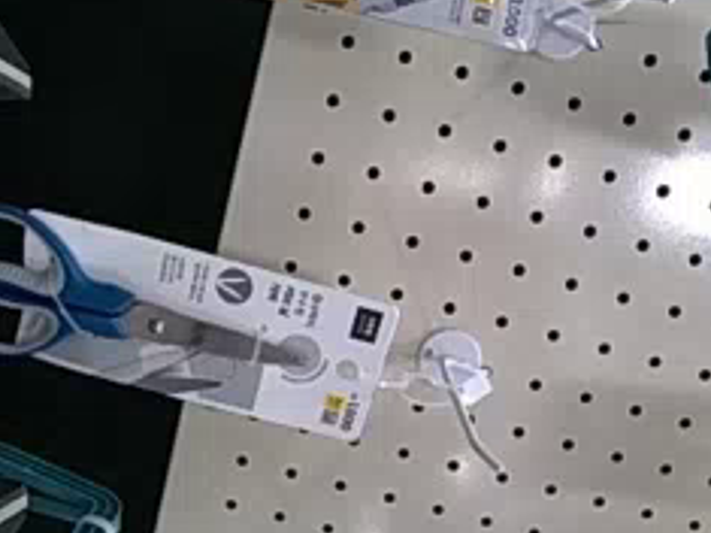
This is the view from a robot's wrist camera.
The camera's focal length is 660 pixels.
**Question:** Can you tell if the spot at pixel x=515, y=328 is closer to the camera than the spot at pixel x=337, y=1? (yes/no)
**Answer:** No.

**Question:** camera to the spot at pixel x=246, y=234 distance pls
Use meters.
**Answer:** About 0.342 metres.

**Question:** Is the spot at pixel x=89, y=525 located more distant from the camera compared to the spot at pixel x=140, y=252? (yes/no)
**Answer:** No.

**Question:** Estimate the distance between the camera and the spot at pixel x=95, y=249. Use meters.
**Answer:** About 0.297 metres.

**Question:** How far off is the spot at pixel x=155, y=95 from whoever took this picture in meters?
**Answer:** About 0.335 metres.

**Question:** What's the length of the vector from the spot at pixel x=337, y=1 to the spot at pixel x=515, y=328 in meters?
**Answer:** About 0.197 metres.

